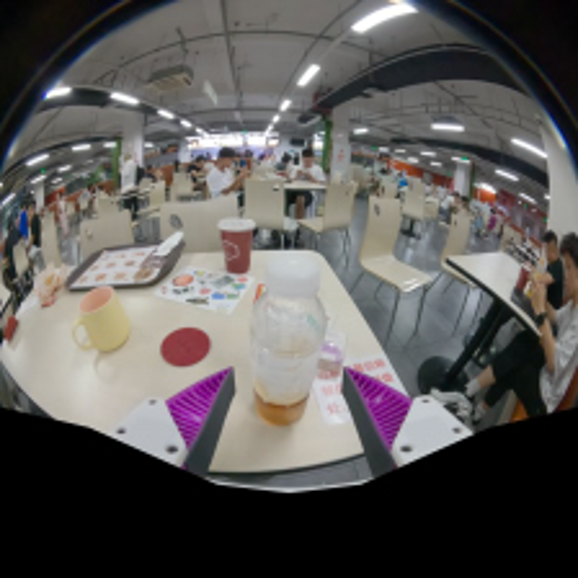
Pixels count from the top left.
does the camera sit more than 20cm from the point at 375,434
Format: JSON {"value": false}
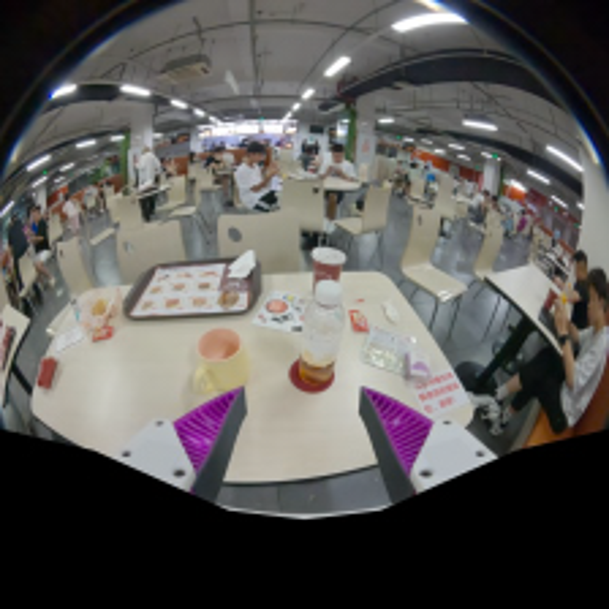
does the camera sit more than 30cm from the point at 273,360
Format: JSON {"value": true}
